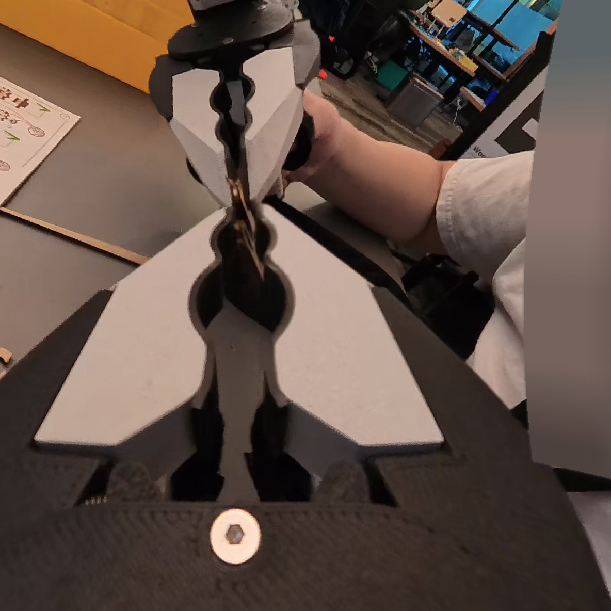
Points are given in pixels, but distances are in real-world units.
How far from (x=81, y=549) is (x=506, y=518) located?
5.4 cm

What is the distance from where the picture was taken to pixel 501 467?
0.228ft

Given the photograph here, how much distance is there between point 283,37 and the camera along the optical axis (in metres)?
0.203

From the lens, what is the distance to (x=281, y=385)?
76 millimetres

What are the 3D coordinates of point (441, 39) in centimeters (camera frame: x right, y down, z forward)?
(154.4, -309.4, 468.0)

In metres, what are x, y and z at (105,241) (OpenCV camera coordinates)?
(-0.119, -0.038, 0.227)

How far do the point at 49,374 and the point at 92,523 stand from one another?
0.102ft

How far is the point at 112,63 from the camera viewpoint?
1.046 feet

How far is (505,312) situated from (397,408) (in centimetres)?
34.0

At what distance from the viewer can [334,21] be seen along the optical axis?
1750 mm

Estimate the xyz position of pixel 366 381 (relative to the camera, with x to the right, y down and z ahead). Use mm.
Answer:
(10, 13, 79)

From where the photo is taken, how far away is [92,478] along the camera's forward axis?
2.38 inches

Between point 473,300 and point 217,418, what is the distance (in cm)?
191.8

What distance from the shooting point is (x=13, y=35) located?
0.916ft

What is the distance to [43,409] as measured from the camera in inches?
2.64

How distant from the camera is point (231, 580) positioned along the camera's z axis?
0.166ft
